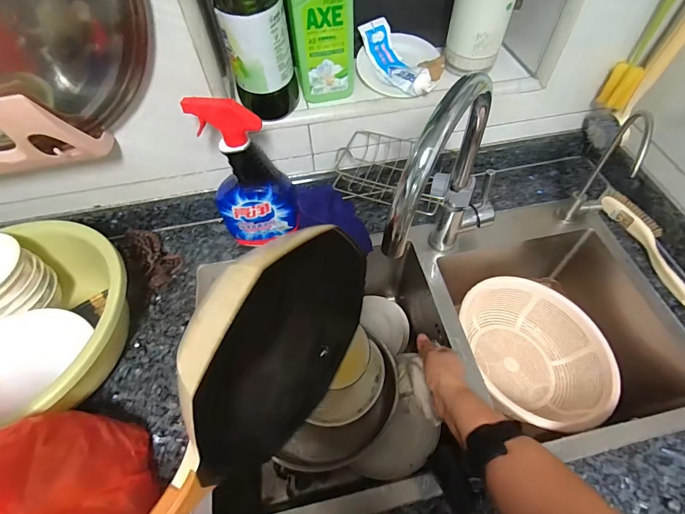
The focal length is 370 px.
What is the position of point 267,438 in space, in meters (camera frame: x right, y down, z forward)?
(-0.104, 0.250, 0.515)

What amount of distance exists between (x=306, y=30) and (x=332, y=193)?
0.895ft

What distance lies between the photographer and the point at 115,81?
0.475 m

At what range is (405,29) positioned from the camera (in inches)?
25.06

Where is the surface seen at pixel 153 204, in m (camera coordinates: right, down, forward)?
(-0.339, -0.095, 0.668)

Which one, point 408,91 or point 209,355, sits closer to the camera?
point 209,355

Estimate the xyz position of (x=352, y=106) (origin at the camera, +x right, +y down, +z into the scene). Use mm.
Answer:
(16, -253, 609)

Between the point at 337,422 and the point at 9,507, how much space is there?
441 mm

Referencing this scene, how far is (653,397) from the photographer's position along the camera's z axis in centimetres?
60.0

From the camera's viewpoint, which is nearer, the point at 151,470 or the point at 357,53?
the point at 151,470

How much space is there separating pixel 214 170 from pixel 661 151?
0.798 meters

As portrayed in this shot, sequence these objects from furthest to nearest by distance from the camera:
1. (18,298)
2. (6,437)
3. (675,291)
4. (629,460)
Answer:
(675,291) > (18,298) > (629,460) > (6,437)

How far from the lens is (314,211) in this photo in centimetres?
66.3

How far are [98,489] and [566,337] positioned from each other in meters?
0.749

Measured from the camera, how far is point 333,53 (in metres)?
0.535

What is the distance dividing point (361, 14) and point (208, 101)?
0.331m

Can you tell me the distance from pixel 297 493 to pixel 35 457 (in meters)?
0.413

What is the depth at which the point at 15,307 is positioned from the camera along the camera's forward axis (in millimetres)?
533

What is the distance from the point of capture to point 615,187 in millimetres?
704

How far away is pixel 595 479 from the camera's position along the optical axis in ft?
1.522

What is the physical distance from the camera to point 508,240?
737mm

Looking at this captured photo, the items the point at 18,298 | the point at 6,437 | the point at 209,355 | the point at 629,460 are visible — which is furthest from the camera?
the point at 18,298

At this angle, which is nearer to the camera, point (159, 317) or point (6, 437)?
point (6, 437)
